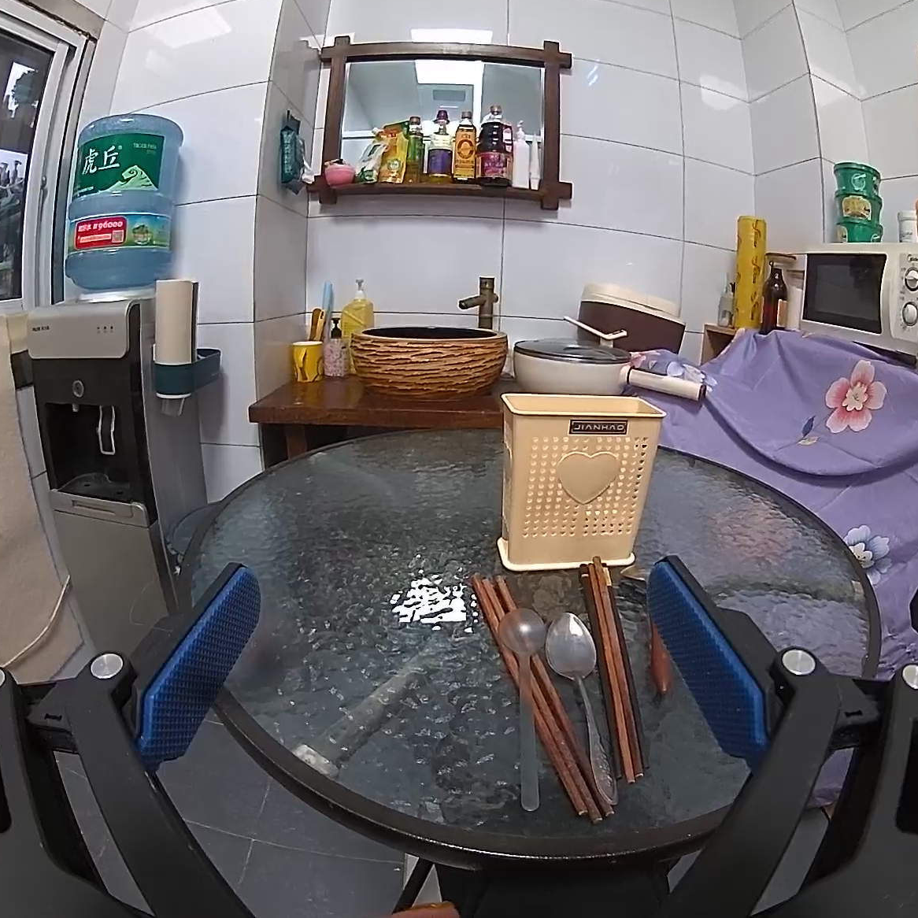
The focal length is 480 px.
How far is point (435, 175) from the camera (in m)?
1.240
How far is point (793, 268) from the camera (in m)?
1.069
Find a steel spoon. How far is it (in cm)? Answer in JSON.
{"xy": [571, 645], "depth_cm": 31.4}
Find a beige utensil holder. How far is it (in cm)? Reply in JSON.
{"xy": [575, 453], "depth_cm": 40.7}
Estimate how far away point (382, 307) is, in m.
1.420
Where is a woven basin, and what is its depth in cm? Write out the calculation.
Location: (397, 361)
Edges: (353, 362), (504, 362)
Size in the image = 504 − 353 = 151 px
Real size ≈ 35.0 cm
Distance = focal length × real size / size in the image = 480 × 35.0 / 151 = 111.3 cm
